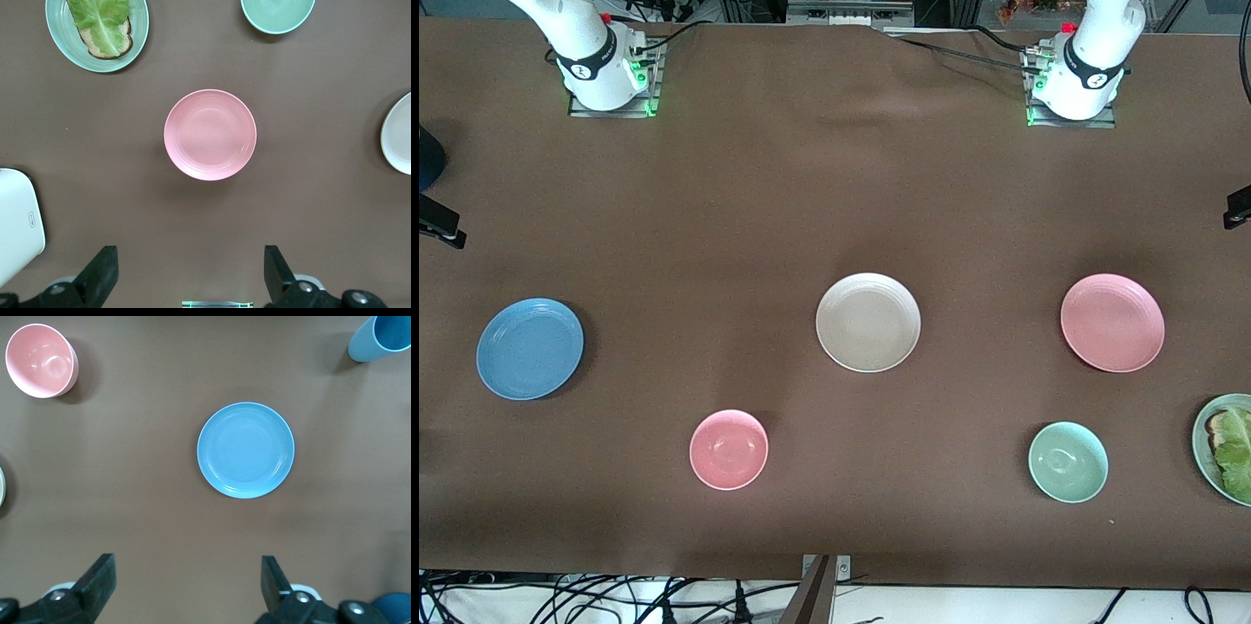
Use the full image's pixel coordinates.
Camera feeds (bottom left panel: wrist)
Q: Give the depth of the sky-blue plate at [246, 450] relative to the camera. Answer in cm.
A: I'd say 53.0 centimetres.
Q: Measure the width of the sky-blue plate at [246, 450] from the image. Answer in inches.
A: It's about 8.0 inches across.
